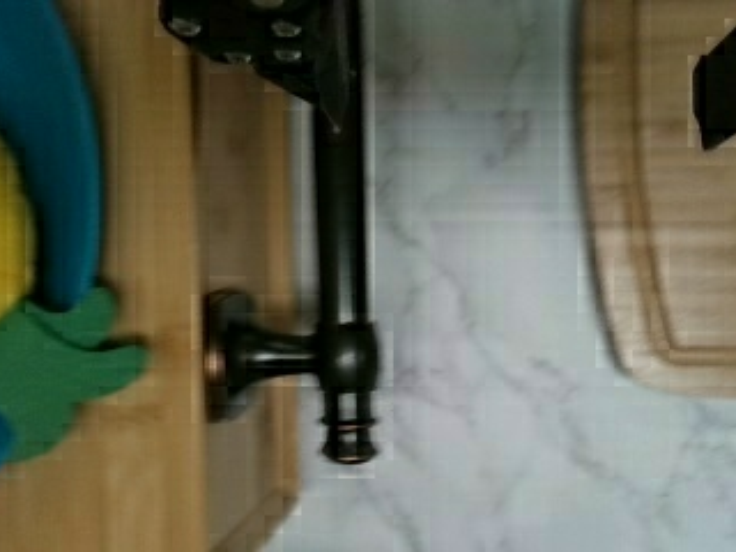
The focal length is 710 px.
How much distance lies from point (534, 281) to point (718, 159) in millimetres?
99

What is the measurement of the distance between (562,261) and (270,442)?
168mm

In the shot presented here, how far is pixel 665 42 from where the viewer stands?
12.77 inches

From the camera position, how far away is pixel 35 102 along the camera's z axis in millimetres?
239

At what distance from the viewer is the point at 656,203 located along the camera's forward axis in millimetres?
326

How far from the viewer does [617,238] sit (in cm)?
33.0

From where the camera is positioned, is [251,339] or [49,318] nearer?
[49,318]

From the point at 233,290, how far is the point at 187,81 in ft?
0.291

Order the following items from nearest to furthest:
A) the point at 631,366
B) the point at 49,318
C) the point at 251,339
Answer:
the point at 49,318, the point at 251,339, the point at 631,366

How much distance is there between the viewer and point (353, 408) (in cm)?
27.7

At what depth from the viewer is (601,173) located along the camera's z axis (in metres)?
0.330

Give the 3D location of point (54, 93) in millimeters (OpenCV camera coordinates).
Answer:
(-102, -60, 233)

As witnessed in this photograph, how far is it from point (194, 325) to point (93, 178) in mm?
58

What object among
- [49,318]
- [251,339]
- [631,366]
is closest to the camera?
[49,318]

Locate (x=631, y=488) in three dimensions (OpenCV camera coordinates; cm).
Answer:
(12.9, 10.4, 34.9)

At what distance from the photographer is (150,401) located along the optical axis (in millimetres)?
248

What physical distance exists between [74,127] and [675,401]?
0.948 ft

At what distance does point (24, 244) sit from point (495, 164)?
0.221m

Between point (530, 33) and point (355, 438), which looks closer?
point (355, 438)

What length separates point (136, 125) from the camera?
245 millimetres

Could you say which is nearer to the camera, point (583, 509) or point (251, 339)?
point (251, 339)

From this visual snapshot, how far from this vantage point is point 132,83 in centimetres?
24.5

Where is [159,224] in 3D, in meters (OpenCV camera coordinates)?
(-0.071, -0.018, 0.245)
